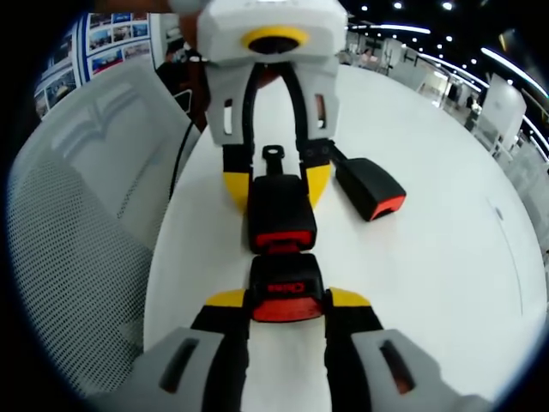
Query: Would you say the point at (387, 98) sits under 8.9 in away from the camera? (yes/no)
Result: No
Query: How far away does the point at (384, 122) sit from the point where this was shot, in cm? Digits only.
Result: 33.5
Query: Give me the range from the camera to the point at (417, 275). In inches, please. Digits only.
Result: 5.2
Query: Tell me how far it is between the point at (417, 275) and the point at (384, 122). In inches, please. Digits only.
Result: 13.9
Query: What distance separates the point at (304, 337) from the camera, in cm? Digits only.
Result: 10.8
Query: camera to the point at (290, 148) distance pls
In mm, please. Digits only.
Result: 242
